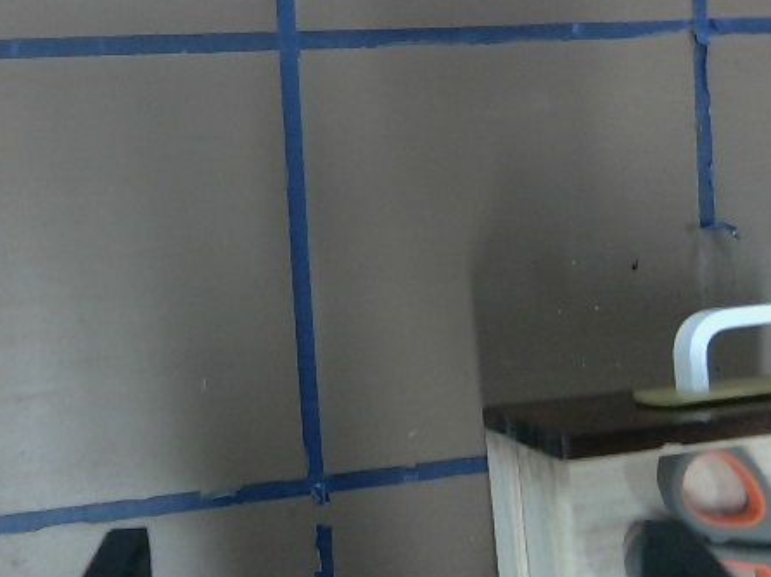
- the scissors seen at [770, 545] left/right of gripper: Right.
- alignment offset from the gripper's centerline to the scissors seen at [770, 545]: Right by 7.2 in, down by 3.6 in.
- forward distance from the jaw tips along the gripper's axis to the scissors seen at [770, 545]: 7.3 in.
